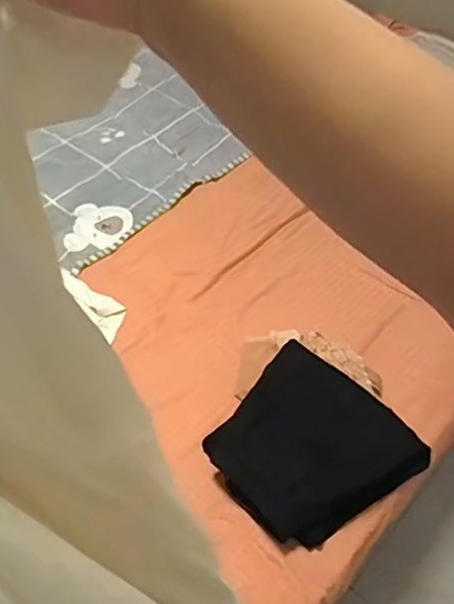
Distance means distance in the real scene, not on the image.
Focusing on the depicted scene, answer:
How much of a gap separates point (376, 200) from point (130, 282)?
3.242 feet

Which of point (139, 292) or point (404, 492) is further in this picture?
point (139, 292)

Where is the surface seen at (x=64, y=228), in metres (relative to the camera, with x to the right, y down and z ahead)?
(-0.348, -0.156, 1.296)

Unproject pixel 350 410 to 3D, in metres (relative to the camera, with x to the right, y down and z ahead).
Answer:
(0.205, 0.183, 0.991)

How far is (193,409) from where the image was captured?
1071 mm

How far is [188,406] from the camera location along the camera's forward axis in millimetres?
1083

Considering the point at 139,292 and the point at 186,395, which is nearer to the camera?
the point at 186,395

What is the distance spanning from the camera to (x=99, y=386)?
1.350 feet

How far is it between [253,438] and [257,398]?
68mm

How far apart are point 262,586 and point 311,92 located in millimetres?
762

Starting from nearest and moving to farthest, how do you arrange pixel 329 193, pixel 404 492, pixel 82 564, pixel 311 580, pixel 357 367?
pixel 329 193 < pixel 82 564 < pixel 311 580 < pixel 404 492 < pixel 357 367

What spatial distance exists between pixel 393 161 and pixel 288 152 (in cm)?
4.7

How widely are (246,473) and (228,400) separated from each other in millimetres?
188

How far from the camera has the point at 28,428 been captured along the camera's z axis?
378 mm

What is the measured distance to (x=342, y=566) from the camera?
0.883m

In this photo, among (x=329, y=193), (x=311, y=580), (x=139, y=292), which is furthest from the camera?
(x=139, y=292)

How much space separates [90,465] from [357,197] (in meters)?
0.266

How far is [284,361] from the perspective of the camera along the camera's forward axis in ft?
3.316

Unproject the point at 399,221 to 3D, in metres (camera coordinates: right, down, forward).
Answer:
(0.077, -0.036, 0.274)

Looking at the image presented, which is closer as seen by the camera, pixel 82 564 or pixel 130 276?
pixel 82 564

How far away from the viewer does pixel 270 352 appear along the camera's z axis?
44.23 inches

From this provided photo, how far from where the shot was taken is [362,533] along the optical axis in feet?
3.052

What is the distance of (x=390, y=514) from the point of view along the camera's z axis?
956 millimetres
